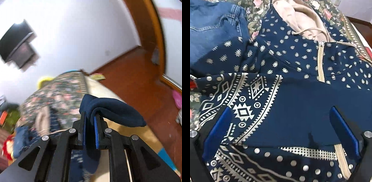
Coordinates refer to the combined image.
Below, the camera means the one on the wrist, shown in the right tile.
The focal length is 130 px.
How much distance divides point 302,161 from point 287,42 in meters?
0.24

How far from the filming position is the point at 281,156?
0.17 meters

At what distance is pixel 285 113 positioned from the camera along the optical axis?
21.7 cm

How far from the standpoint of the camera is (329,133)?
199mm

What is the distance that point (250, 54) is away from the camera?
0.21 m

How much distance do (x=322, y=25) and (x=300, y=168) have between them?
1.101 ft

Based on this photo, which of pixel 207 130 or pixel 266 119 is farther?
pixel 266 119

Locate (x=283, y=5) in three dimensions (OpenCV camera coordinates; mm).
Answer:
(6, -255, 333)

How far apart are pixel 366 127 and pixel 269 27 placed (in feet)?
1.02

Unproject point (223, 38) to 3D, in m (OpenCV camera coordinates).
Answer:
(-0.113, -0.099, 0.219)

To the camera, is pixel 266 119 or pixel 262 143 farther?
pixel 266 119

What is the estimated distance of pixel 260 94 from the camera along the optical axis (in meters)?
0.23

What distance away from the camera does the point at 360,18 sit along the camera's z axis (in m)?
1.58

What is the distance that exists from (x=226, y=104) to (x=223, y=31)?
0.15 metres

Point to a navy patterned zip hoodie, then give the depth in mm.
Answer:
(301, 70), 263 mm

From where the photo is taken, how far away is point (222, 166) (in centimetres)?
16.8

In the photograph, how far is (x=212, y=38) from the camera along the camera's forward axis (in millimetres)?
218

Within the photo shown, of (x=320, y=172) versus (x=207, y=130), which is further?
(x=320, y=172)
